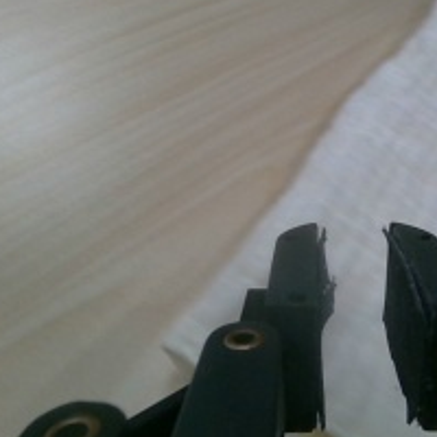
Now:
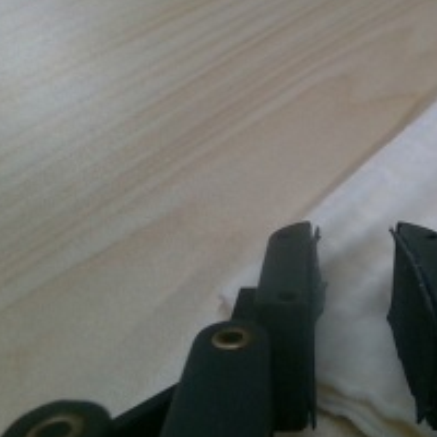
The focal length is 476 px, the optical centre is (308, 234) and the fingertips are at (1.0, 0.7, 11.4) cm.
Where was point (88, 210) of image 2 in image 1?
[46, 286]
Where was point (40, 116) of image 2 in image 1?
[29, 193]
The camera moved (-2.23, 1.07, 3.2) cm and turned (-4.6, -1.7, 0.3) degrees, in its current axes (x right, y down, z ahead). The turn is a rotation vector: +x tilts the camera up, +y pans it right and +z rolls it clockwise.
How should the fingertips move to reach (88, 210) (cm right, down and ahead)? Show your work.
Match in image 1: (46, 286)
Lens distortion: small
Without the rotation = (46, 286) rotated by (4.6, 1.7, -0.3) degrees = (66, 248)
Disparity in y = 248 - 210 = 38 px
Pixels from centre = 248 - 234 = 14 px
Depth = (focal length * move down - pixels from centre * move ahead) / disparity = (476 * 1.07 - 14 * 3.2) / 38 = (509.32 - 44.8) / 38 = 464.52 / 38 = 12.2 cm
Right of the camera = (x - centre x) * depth / focal length = (88 - 308) * 12.2 / 476 = -5.6 cm
Down from the camera = (y - centre y) * depth / focal length = (210 - 234) * 12.2 / 476 = -0.6 cm
From the fingertips = (right, down, depth) - fingertips = (-5.6, -0.6, 12.2) - (1.0, 0.7, 11.4) = (-6.6, -1.3, 0.8) cm
Between the fingers? no
